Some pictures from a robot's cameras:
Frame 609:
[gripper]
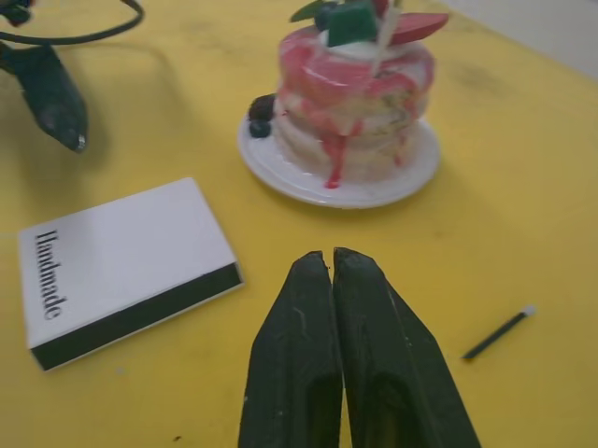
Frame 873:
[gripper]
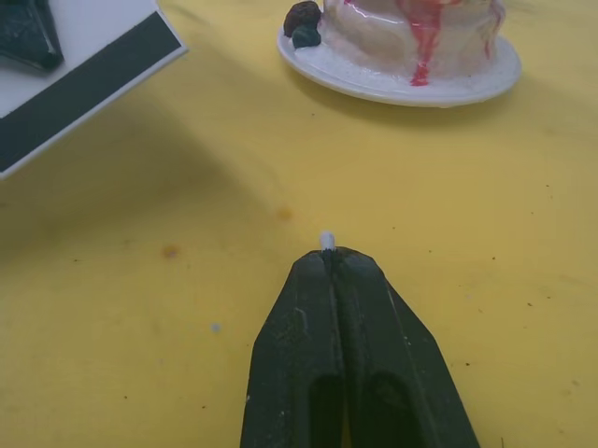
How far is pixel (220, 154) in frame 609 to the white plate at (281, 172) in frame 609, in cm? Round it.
5
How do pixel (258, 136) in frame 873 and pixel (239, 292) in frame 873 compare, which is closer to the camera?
pixel (239, 292) in frame 873
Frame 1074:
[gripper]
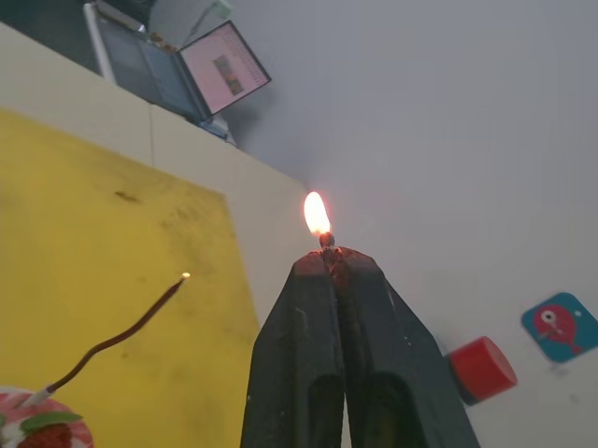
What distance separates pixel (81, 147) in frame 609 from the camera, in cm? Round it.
20
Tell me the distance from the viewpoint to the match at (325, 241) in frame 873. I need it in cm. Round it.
11
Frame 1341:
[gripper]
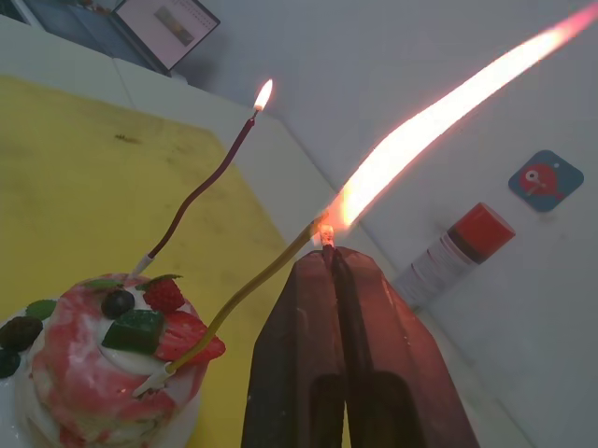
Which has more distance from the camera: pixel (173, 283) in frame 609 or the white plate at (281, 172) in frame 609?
white plate at (281, 172) in frame 609
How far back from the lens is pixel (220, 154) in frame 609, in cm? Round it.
23
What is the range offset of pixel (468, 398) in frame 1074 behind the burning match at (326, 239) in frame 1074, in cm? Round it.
32
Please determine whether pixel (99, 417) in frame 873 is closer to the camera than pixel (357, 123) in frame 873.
Yes
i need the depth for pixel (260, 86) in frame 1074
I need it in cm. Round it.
105
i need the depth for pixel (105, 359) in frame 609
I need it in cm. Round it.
15
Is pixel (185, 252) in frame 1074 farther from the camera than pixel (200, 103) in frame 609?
Yes
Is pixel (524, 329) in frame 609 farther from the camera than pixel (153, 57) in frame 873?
Yes
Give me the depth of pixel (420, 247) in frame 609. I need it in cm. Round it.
19
